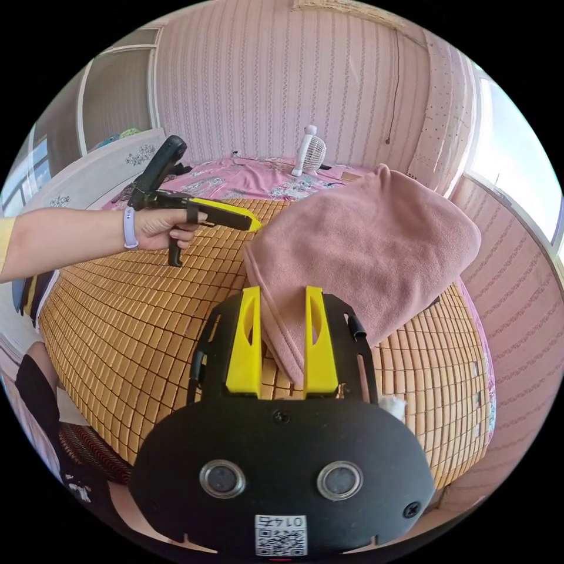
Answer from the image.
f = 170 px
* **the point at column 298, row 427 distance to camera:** 41 millimetres.
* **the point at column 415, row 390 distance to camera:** 187 millimetres.
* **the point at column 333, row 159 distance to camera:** 1196 millimetres.
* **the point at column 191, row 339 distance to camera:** 243 millimetres.
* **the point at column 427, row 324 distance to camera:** 264 millimetres.
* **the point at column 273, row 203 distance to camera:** 559 millimetres.
